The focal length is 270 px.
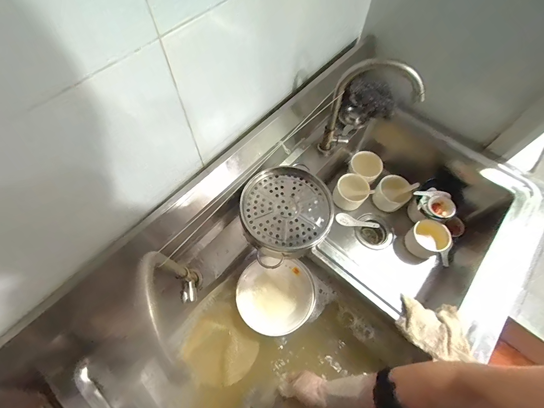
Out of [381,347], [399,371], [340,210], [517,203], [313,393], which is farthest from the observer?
[340,210]

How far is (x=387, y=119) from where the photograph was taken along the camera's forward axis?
2.388ft

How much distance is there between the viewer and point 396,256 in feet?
2.479

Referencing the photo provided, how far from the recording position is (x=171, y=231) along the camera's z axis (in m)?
0.488

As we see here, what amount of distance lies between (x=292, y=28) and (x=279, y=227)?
381 mm

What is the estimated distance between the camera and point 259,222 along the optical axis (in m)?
0.557

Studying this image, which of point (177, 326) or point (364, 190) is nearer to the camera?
point (177, 326)

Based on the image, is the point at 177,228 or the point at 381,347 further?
the point at 381,347

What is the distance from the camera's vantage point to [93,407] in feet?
1.443

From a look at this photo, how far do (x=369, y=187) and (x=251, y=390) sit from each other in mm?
575

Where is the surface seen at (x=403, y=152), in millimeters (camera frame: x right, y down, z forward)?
(397, -155, 825)

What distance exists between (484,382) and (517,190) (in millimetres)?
586

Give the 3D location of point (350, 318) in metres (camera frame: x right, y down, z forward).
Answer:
(0.170, 0.247, 0.587)

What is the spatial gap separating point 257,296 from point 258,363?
0.132 m

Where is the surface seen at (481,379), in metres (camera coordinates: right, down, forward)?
(0.232, 0.194, 0.301)

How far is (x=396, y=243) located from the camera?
772mm

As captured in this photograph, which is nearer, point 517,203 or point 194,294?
point 194,294

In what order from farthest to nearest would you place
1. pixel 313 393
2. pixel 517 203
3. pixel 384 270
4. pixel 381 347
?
pixel 384 270 → pixel 517 203 → pixel 381 347 → pixel 313 393

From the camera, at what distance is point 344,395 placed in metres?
0.429

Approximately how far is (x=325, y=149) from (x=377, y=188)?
0.215m

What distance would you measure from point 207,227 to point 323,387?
0.370 meters

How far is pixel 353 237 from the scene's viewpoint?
2.593 ft

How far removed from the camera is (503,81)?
500mm
